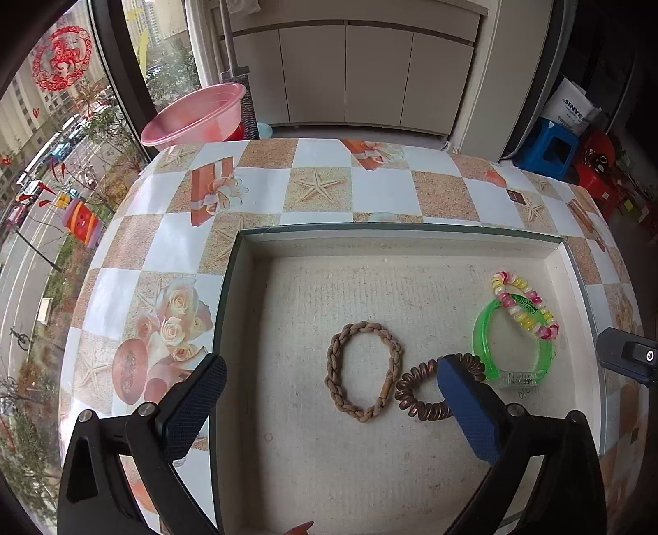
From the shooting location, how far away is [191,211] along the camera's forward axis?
0.214m

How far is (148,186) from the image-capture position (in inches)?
9.08

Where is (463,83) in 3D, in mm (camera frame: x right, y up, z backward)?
(628, 945, -813)

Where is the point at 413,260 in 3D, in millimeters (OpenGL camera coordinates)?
(63, 17, -191)

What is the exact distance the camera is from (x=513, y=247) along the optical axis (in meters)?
0.181

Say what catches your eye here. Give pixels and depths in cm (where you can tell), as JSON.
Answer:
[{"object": "copper coil tie", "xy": [415, 401]}, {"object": "brown braided bracelet", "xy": [372, 327]}, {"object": "shallow white tray", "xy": [395, 233], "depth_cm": 17.1}, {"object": "pink basin", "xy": [198, 115], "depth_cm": 73.5}, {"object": "pink-and-yellow coil tie", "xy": [522, 315]}, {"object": "tablecloth", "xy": [317, 185], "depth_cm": 23.3}]

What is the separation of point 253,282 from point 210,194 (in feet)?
0.388

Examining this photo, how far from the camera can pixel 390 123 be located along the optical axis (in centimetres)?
111.3

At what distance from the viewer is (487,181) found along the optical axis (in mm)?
244

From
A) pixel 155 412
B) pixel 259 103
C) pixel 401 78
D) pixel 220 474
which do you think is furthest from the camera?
pixel 259 103

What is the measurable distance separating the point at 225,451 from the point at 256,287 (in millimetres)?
115

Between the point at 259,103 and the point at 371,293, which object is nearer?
the point at 371,293

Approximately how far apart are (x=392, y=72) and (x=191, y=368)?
128.2 cm

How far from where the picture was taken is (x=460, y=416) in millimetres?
80

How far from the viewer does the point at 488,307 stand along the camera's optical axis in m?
0.156

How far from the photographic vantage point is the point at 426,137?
3.867 feet

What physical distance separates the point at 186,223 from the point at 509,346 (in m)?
0.296

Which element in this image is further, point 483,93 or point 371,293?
point 483,93
